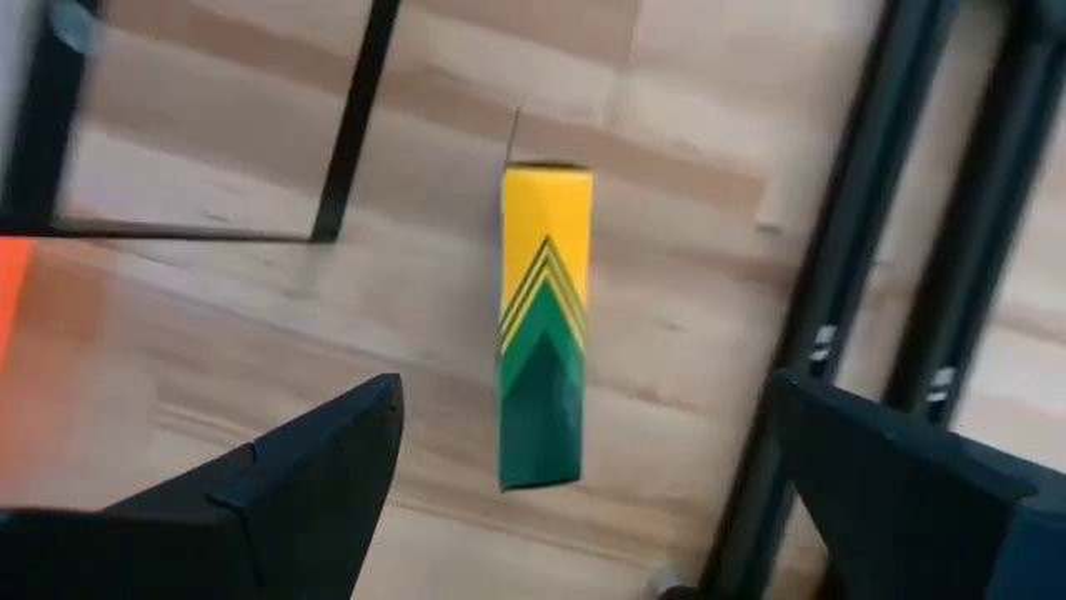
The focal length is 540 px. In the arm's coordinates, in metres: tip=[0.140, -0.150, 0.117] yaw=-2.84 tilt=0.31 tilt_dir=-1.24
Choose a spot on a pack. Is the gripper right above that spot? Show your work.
Pack: pixel (547, 325)
Going straight down, the gripper lands at: (579, 351)
Offset right in the picture ≈ -0.010 m
Offset up in the picture ≈ 0.008 m
Picture right, in the arm's axes = (cos(yaw), sin(yaw)) = (cos(-2.84), sin(-2.84)) = (-0.955, -0.297)
Picture up, in the arm's axes = (-sin(yaw), cos(yaw)) = (0.297, -0.955)
Move = offset right * picture right + offset up * picture up = -0.010 * (-0.955, -0.297) + 0.008 * (0.297, -0.955) = (0.012, -0.005) m
Target = tip + move = (0.140, -0.150) + (0.012, -0.005) = (0.152, -0.155) m
Distance to move = sqrt(0.012^2 + (-0.005)^2) = 0.013 m
Lined up (within 0.02 m)? 0.013 < 0.02, so yes
